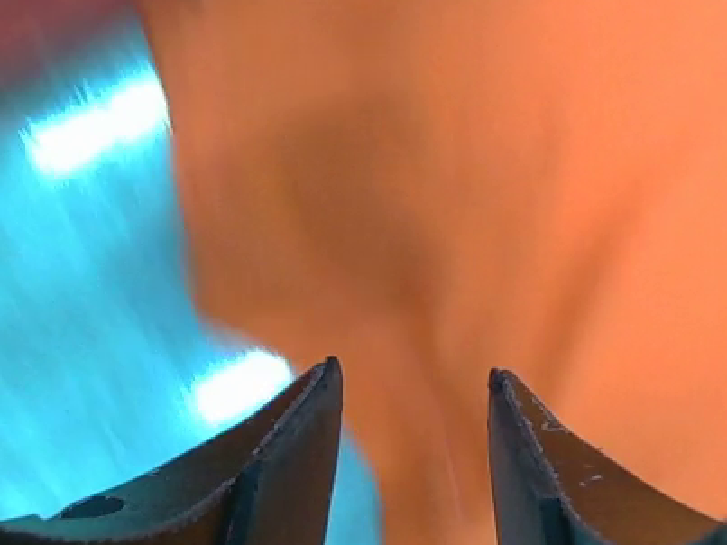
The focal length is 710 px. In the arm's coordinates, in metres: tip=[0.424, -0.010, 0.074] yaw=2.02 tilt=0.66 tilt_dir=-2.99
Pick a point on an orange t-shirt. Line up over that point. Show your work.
Orange t-shirt: pixel (653, 139)
Where the gripper would land: (376, 310)
Error right in the picture ≈ 0.083 m
Error up in the picture ≈ 0.049 m
Picture right, in the arm's axes = (cos(yaw), sin(yaw)) = (cos(2.02), sin(2.02)) = (-0.434, 0.901)
Picture up, in the arm's axes = (-sin(yaw), cos(yaw)) = (-0.901, -0.434)
Move = error right × picture right + error up × picture up = 0.083 × (-0.434, 0.901) + 0.049 × (-0.901, -0.434) = (-0.080, 0.054) m
New position = tip + move = (0.424, -0.010) + (-0.080, 0.054) = (0.344, 0.044) m
Length of the move = √((-0.080)² + 0.054²) = 0.097 m
Lined up before the move (within 0.02 m)? 0.097 ≥ 0.02, so no
